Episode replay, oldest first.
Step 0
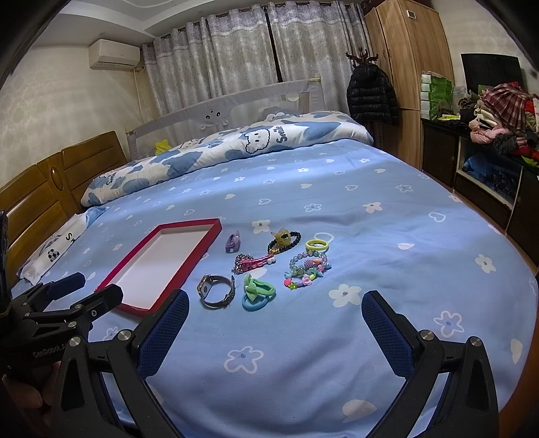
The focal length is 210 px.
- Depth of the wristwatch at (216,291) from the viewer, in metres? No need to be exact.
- 0.31 m
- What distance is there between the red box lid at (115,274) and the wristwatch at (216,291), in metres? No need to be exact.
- 0.29 m
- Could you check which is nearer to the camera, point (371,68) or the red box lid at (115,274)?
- The red box lid at (115,274)
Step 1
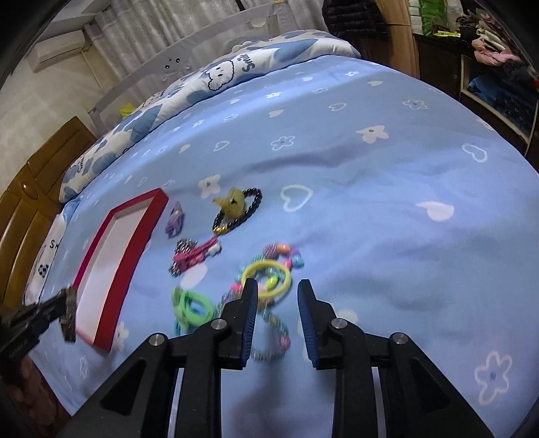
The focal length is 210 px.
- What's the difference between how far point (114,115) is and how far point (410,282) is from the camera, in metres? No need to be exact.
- 1.11 m
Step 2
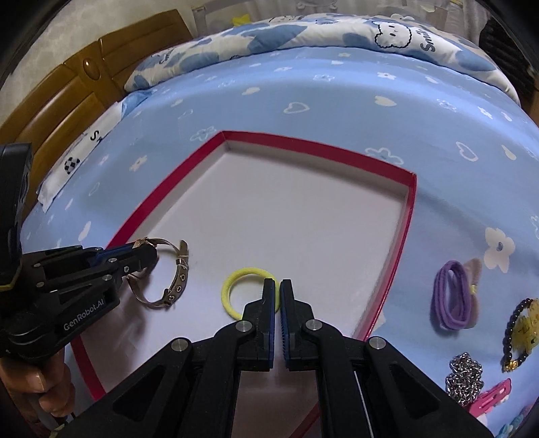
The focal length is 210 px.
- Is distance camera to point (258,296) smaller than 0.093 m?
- No
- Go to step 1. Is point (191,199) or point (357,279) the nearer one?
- Point (357,279)
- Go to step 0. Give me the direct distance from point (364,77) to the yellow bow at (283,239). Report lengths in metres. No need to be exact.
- 2.13 m
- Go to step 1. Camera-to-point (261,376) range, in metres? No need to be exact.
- 0.12 m
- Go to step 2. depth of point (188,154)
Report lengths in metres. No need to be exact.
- 0.26 m
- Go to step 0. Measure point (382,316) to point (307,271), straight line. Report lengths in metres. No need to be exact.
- 0.22 m
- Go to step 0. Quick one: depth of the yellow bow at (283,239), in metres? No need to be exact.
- 0.38 m
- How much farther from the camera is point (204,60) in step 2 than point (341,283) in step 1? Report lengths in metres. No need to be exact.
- 0.50 m
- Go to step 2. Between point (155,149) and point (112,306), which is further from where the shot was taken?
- Point (155,149)
